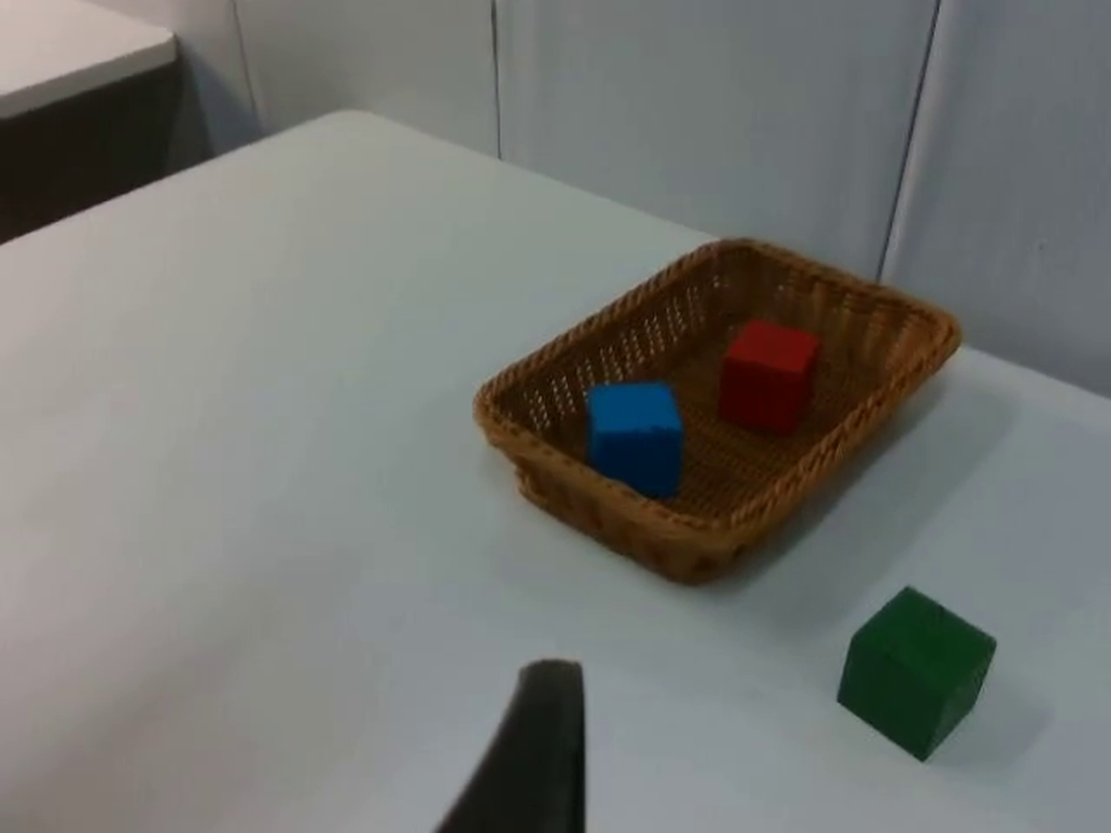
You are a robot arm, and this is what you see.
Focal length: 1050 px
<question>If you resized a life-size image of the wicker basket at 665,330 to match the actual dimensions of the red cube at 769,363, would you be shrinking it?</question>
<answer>yes</answer>
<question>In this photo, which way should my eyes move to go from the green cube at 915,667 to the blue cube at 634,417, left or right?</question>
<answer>left</answer>
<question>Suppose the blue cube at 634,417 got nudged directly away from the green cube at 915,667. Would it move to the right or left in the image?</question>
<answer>left</answer>
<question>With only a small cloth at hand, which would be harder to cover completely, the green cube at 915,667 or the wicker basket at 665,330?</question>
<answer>the wicker basket</answer>
